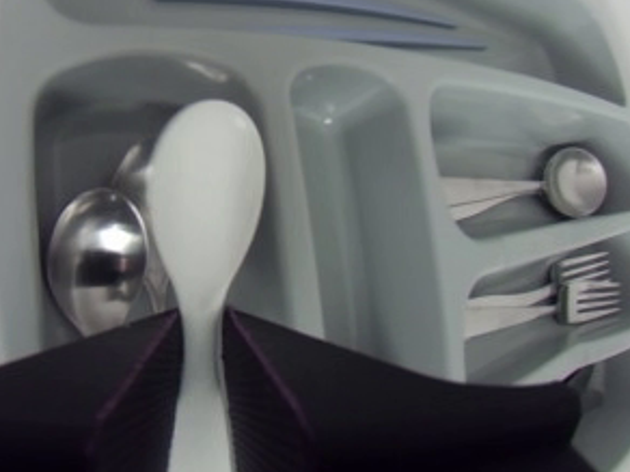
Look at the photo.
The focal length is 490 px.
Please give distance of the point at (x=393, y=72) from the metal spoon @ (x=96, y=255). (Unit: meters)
about 0.103m
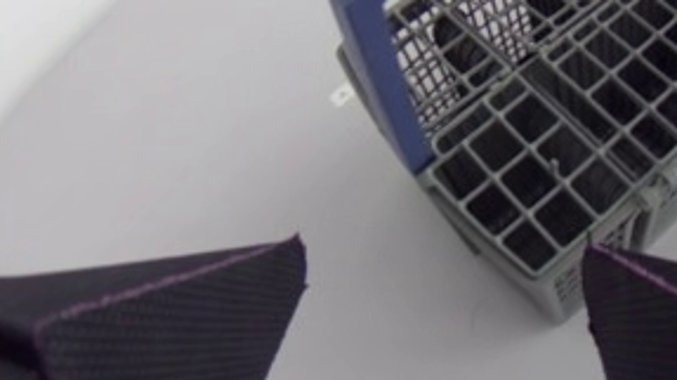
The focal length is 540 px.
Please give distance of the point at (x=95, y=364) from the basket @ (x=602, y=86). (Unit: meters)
about 0.193m
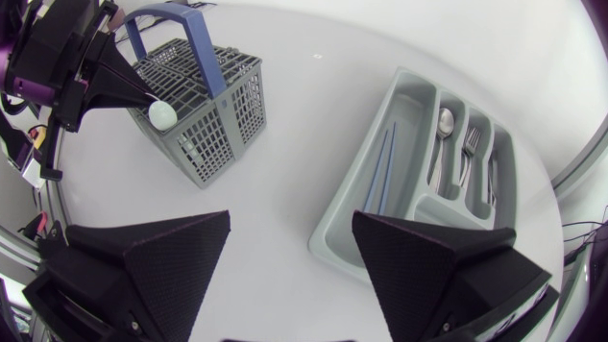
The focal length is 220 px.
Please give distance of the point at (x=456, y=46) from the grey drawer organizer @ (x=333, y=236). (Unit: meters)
about 0.632m
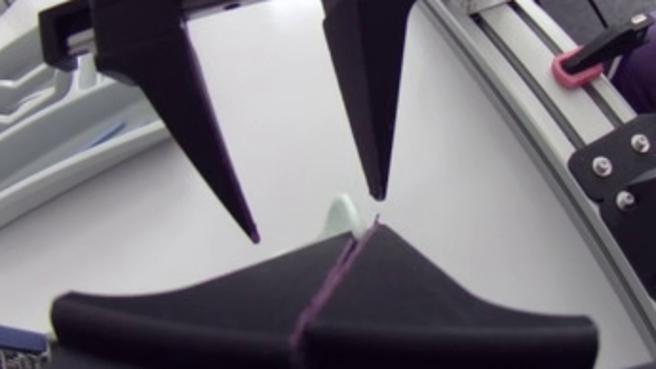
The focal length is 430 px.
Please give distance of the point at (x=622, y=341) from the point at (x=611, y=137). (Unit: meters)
about 0.146m
